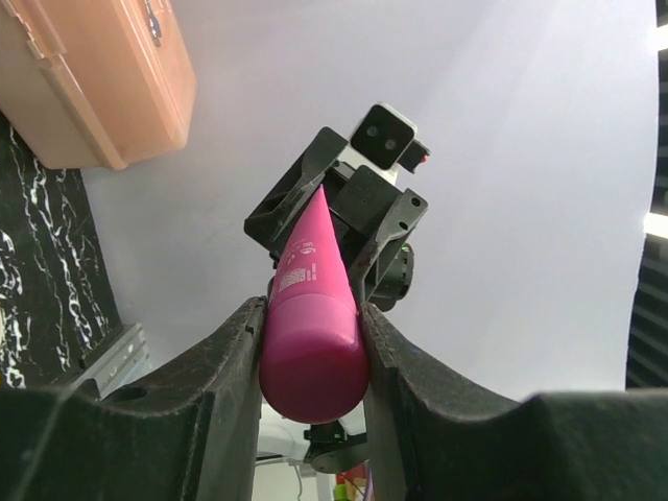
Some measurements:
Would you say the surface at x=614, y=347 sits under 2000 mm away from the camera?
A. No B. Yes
B
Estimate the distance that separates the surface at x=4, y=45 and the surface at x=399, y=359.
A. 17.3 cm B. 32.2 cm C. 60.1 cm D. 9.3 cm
C
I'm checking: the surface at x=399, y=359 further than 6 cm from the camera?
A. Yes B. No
A
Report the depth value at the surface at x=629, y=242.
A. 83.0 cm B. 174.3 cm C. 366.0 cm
A
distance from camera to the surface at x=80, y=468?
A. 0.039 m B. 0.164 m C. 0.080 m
A
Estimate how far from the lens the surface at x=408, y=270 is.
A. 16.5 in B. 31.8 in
A
